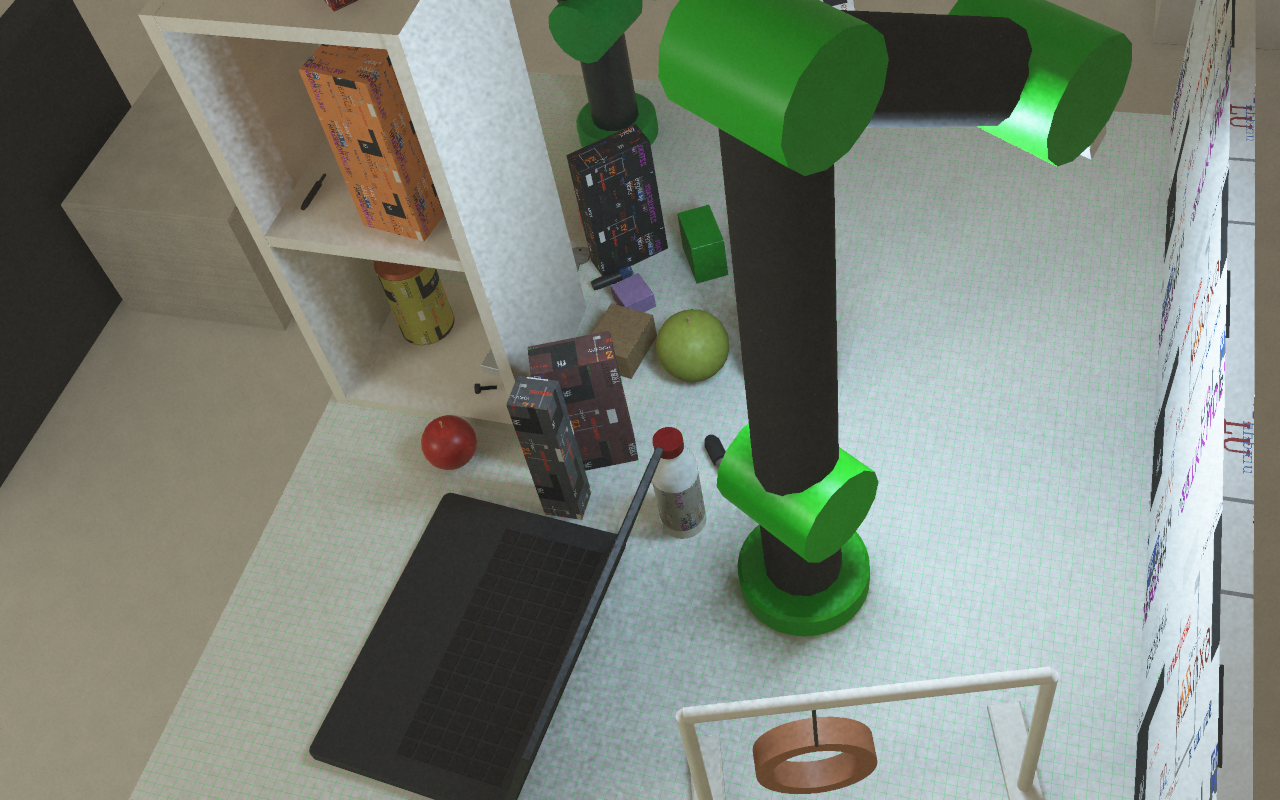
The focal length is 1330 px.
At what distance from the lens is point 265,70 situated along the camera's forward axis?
131.5 centimetres

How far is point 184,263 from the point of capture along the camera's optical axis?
2820 millimetres

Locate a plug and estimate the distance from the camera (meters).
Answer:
[612,278], 1.629 meters

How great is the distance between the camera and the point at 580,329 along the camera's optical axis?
1600 millimetres

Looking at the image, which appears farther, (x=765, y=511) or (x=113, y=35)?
(x=113, y=35)

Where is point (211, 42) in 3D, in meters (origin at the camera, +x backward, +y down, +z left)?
(-1.227, -0.329, 0.394)

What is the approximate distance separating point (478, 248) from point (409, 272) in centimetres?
23.6

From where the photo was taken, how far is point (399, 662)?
1343 mm

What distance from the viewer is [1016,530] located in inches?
53.25

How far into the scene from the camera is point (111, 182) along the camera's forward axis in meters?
2.786

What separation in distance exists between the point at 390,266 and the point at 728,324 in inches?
15.63

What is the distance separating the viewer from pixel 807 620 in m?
1.286

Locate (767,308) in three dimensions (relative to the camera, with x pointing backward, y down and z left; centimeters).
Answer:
(-97.8, -6.7, -9.3)

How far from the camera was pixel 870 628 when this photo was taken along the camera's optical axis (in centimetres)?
130.8

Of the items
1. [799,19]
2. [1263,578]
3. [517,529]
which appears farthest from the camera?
[1263,578]

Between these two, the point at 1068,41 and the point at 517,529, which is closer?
the point at 1068,41

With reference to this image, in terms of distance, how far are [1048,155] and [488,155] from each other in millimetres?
554

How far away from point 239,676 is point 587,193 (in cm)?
65.0
